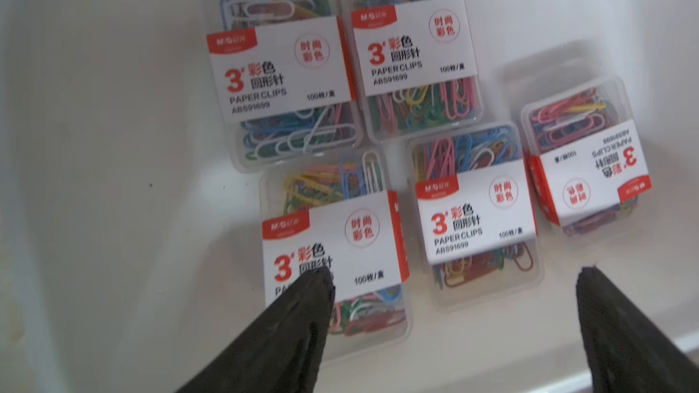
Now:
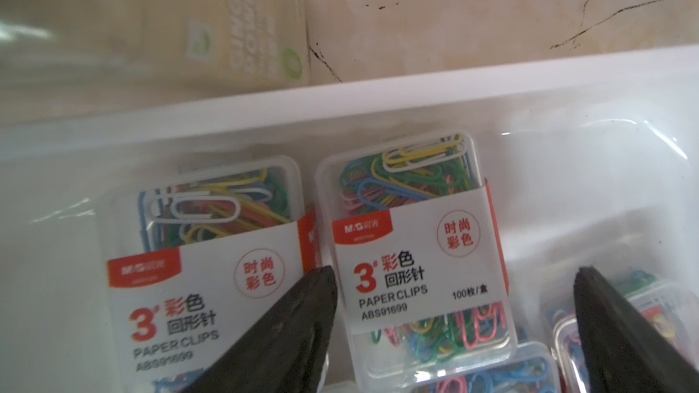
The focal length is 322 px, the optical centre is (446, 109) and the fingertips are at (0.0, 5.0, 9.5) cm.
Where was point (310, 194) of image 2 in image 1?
[340, 2]
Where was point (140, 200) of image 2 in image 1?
[221, 4]
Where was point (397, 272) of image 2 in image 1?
[400, 51]
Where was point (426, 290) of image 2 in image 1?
[421, 65]
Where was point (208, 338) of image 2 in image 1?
[279, 93]
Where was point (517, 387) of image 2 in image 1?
[490, 145]
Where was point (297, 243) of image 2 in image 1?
[337, 33]
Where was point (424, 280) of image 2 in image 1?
[419, 58]
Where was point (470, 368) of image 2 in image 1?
[455, 126]
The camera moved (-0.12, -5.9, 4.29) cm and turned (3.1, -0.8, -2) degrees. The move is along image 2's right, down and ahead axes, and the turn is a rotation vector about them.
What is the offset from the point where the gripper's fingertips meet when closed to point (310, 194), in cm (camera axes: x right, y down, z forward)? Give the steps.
In image 1: (340, 2)
Lens distortion: small, but non-square pixels can throw off triangulation
Estimated depth ≈ 9.5 cm
Right of the camera = (x − centre x) × depth / focal length = (310 − 446) × 9.5 / 322 = -4.0 cm
Down from the camera = (y − centre y) × depth / focal length = (194 − 109) × 9.5 / 322 = 2.5 cm
From the fingertips = (right, down, depth) − fingertips = (-4.0, 2.5, 9.5) − (0.0, 5.0, 9.5) = (-4.0, -2.5, 0.0) cm
Between the fingers? no
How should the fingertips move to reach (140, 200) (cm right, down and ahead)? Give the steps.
In image 1: (221, 4)
Lens distortion: small, but non-square pixels can throw off triangulation
Estimated depth ≈ 8.7 cm
Right of the camera ≈ -8.3 cm
Down from the camera ≈ 2.3 cm
From the fingertips = (right, down, depth) − fingertips = (-8.3, 2.3, 8.7) − (0.0, 5.0, 9.5) = (-8.3, -2.7, -0.8) cm
Between the fingers? no
